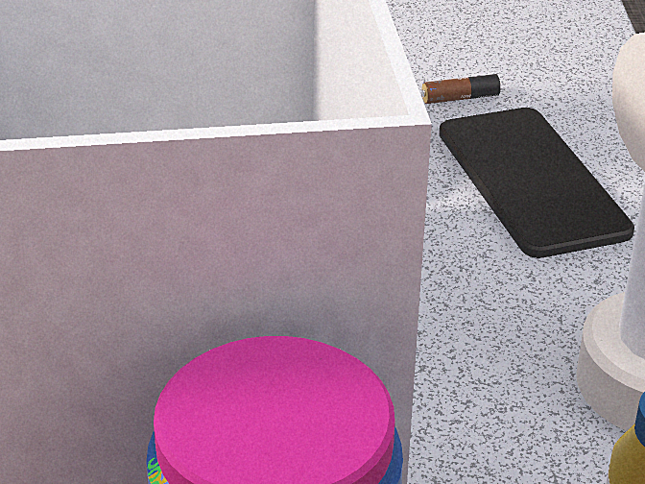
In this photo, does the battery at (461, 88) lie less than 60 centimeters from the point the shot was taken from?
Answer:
no
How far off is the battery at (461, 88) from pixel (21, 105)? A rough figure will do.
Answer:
approximately 30 centimeters
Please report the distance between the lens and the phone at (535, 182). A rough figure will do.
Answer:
approximately 83 centimeters
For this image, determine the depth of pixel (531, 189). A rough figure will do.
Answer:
approximately 83 centimeters
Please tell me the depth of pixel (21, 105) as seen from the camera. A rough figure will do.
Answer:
approximately 75 centimeters
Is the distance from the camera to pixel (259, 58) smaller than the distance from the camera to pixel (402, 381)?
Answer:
no
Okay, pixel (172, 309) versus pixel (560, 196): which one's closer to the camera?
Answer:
pixel (172, 309)
